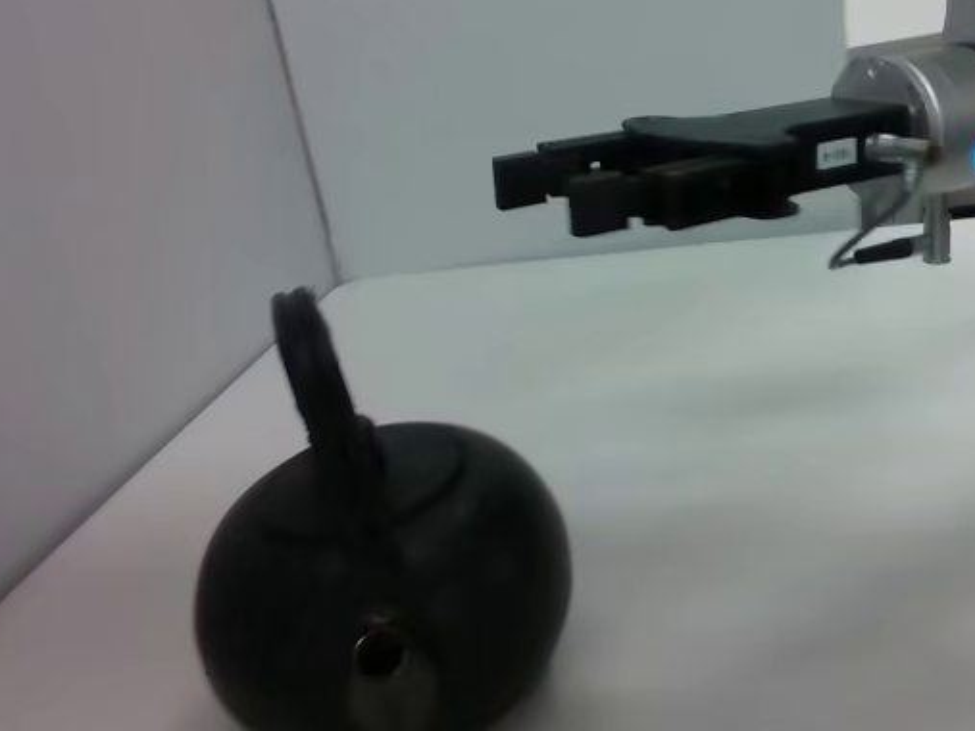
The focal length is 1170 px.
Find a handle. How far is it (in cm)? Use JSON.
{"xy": [343, 447], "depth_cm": 38.6}
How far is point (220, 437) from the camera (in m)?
0.679
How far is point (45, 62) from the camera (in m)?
0.610
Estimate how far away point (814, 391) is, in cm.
59.8
